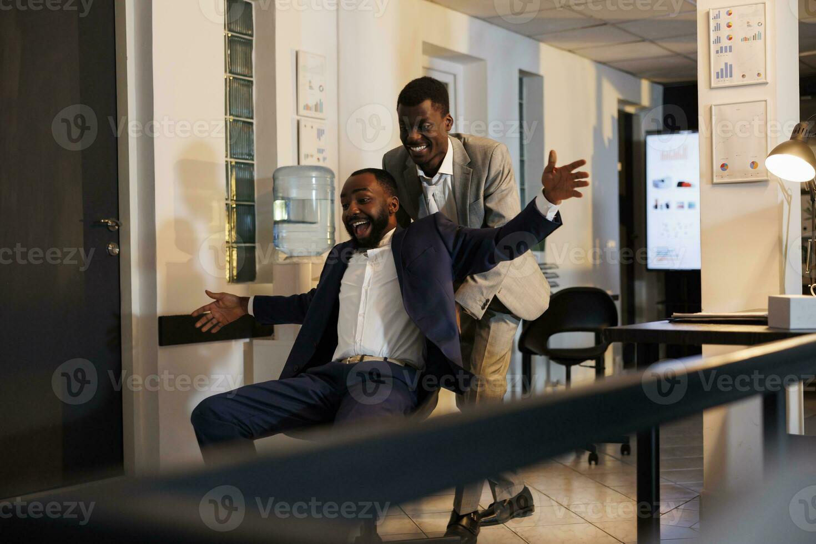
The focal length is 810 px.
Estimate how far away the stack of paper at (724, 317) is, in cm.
250.2
